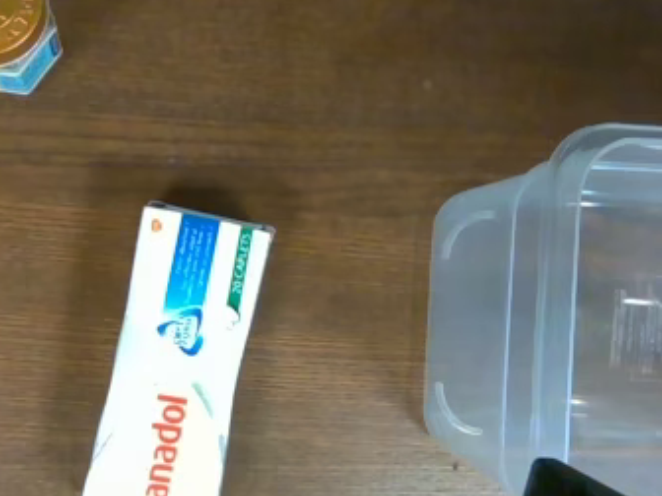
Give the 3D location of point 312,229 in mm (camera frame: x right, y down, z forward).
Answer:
(-9, -8, 277)

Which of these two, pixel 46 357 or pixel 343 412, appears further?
pixel 343 412

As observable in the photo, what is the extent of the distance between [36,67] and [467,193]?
0.584ft

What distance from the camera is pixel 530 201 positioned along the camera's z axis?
210 millimetres

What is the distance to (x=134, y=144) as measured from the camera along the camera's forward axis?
25.4 centimetres

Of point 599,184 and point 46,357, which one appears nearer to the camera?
point 46,357

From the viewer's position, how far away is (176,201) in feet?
0.848

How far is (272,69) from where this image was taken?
0.274 meters

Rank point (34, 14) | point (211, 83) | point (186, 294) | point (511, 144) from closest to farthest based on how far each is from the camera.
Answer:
point (34, 14) < point (186, 294) < point (211, 83) < point (511, 144)

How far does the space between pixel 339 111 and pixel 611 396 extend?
0.183m

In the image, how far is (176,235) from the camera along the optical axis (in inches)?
8.95

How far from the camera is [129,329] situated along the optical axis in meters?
0.222

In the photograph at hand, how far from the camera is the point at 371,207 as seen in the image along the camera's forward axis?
28.6 centimetres

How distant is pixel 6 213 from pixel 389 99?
169 mm

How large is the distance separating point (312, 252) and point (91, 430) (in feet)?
0.386

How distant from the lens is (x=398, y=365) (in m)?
0.287

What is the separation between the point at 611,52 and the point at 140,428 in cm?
27.1

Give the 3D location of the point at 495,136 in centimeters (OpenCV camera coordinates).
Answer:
(7.2, -5.0, 30.5)

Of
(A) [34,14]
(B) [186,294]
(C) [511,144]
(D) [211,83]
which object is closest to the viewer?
(A) [34,14]

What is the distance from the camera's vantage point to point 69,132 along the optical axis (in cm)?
24.6

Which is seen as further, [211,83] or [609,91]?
[609,91]

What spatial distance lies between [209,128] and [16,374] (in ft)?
0.418

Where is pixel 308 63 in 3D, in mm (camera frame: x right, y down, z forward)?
(-11, -79, 279)
